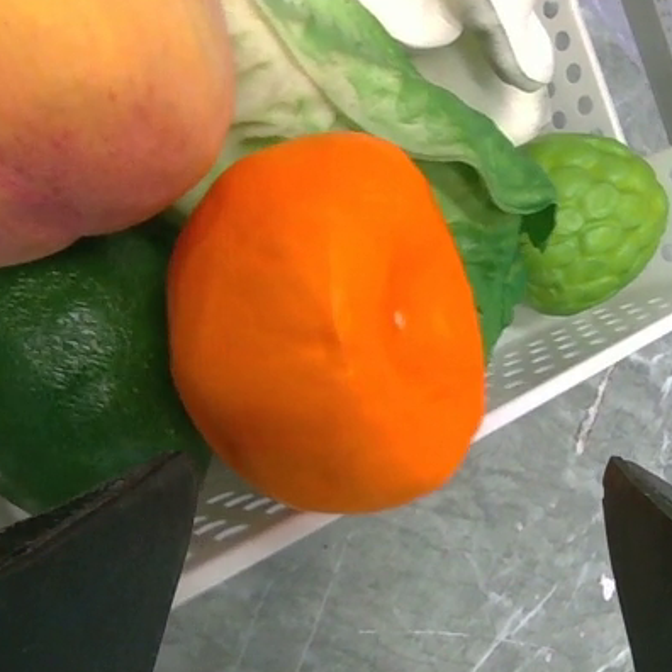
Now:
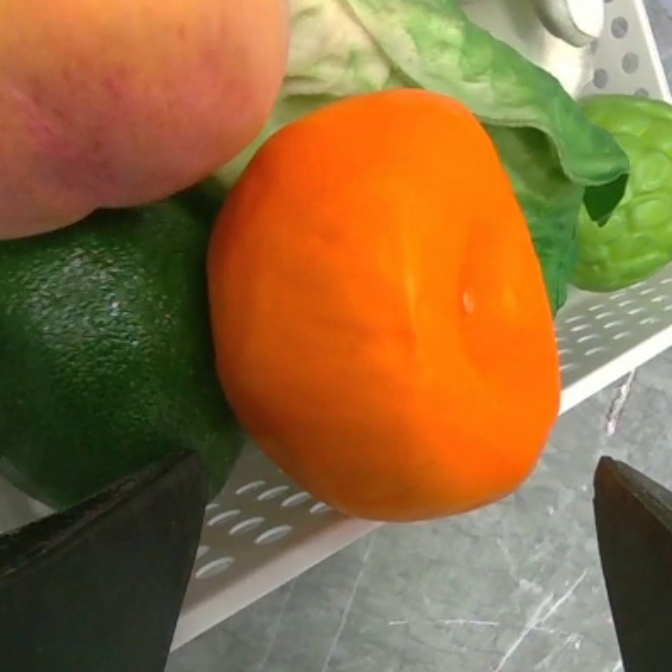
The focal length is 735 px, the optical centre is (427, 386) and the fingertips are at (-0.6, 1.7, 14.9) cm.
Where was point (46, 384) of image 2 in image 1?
[26, 394]
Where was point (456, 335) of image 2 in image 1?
[383, 346]
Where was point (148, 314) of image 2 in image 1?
[116, 329]
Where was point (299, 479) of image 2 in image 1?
[248, 476]
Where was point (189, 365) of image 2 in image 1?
[152, 375]
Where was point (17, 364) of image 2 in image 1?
[1, 376]
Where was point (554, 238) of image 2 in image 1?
[495, 262]
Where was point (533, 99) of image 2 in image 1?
[463, 137]
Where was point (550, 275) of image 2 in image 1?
[491, 296]
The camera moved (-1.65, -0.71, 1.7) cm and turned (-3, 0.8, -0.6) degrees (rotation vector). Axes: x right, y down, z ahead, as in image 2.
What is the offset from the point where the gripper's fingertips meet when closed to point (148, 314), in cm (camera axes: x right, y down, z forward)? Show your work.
Match in image 1: (116, 329)
Lens distortion: small
Corrected for the turn = (116, 329) rotated by (3, -0.8, 0.6) degrees = (103, 286)
Shift in x = 103 - 148 = -45 px
Pixels from centre = 103 - 427 = -324 px
Depth = (focal length · move right - pixels from centre · move ahead) / shift = (735 · (-1.65) - (-324) · 1.7) / (-45) = (-1212.75 - (-550.8)) / (-45) = -661.95 / (-45) = 14.7 cm
Right of the camera = (x - centre x) · depth / focal length = (148 - 427) · 14.7 / 735 = -5.6 cm
Down from the camera = (y - centre y) · depth / focal length = (314 - 386) · 14.7 / 735 = -1.4 cm
From the fingertips = (right, down, depth) - fingertips = (-5.6, -1.4, 14.7) - (-0.6, 1.7, 14.9) = (-5.0, -3.1, -0.2) cm
Between the fingers? no
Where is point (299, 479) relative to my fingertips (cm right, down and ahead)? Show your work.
Match in image 1: (248, 476)
Lens distortion: small
Corrected for the turn = (248, 476) rotated by (3, -0.8, 0.6) degrees = (237, 435)
Shift in x = 237 - 299 = -62 px
Pixels from centre = 237 - 427 = -190 px
Depth = (focal length · move right - pixels from centre · move ahead) / shift = (735 · (-1.65) - (-190) · 1.7) / (-62) = (-1212.75 - (-323)) / (-62) = -889.75 / (-62) = 14.4 cm
Right of the camera = (x - centre x) · depth / focal length = (299 - 427) · 14.4 / 735 = -2.5 cm
Down from the camera = (y - centre y) · depth / focal length = (479 - 386) · 14.4 / 735 = 1.8 cm
From the fingertips = (right, down, depth) - fingertips = (-2.5, 1.8, 14.4) - (-0.6, 1.7, 14.9) = (-1.9, 0.1, -0.5) cm
Between the fingers? yes
